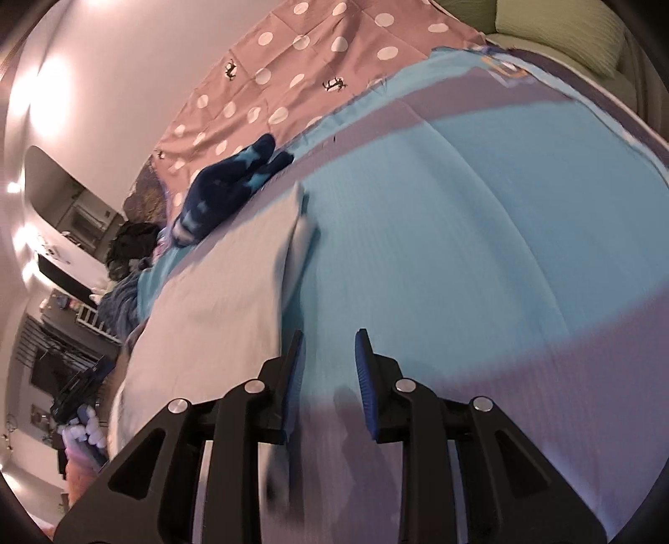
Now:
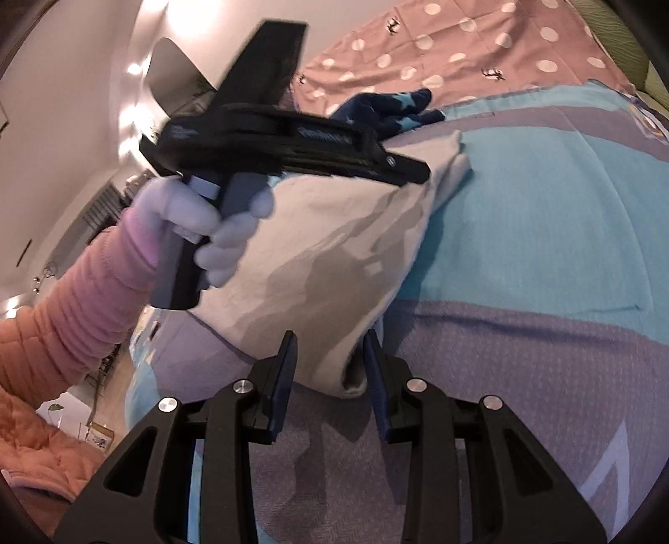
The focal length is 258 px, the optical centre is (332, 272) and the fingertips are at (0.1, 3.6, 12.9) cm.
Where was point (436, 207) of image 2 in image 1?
[288, 298]
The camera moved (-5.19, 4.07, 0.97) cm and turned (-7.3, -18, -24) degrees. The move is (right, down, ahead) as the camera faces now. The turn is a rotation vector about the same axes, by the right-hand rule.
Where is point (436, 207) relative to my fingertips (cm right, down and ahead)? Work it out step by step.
Match in image 1: (288, 298)
Lens distortion: too large to triangulate
Depth ≈ 18.6 cm
Right of the camera ≈ 8.2 cm
Down from the camera ≈ -5.1 cm
From the fingertips = (right, down, depth) − fingertips = (8.2, -5.1, 18.6) − (0.1, 3.6, 12.9) = (8.1, -8.7, 5.7) cm
Between the fingers? no
